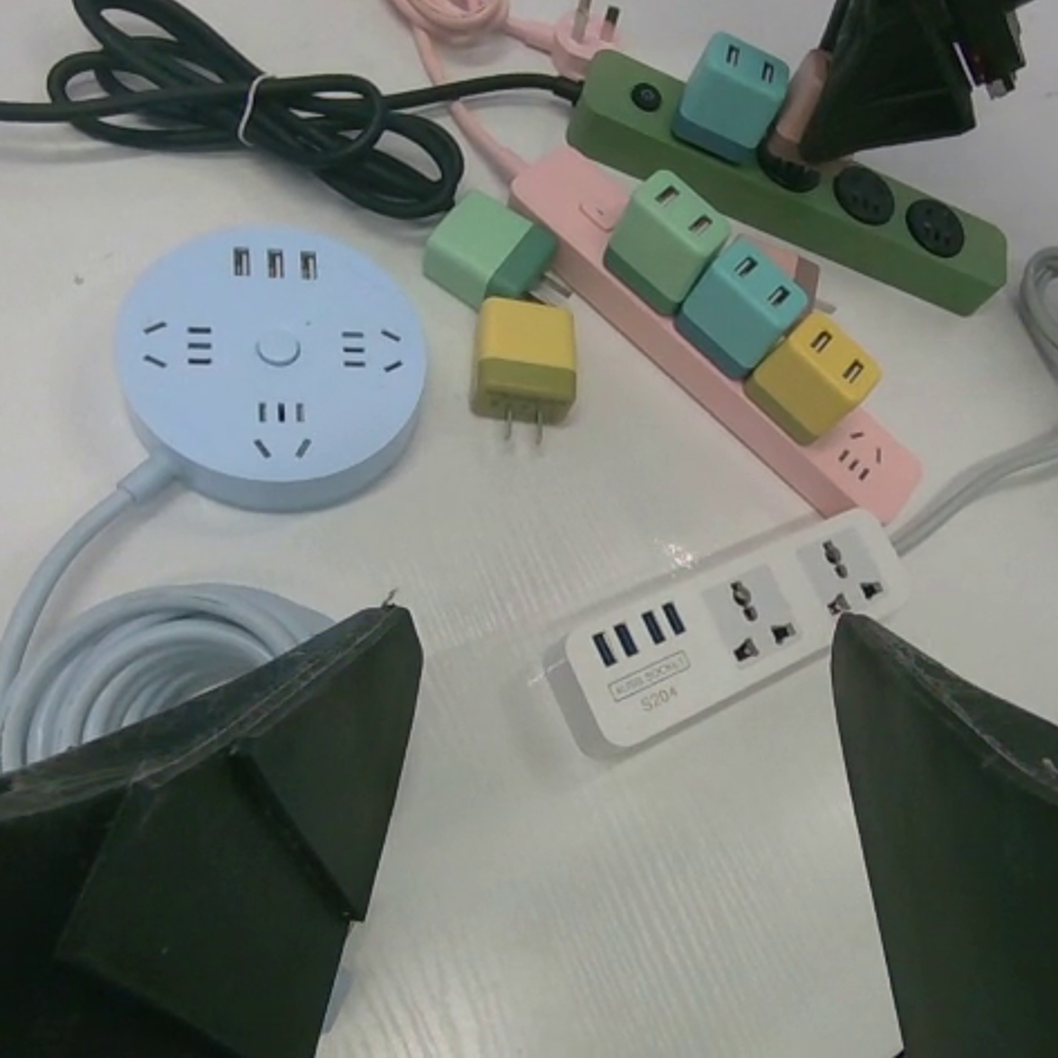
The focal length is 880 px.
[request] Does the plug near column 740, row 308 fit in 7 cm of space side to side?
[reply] Yes
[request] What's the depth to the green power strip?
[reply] ~45.0 cm
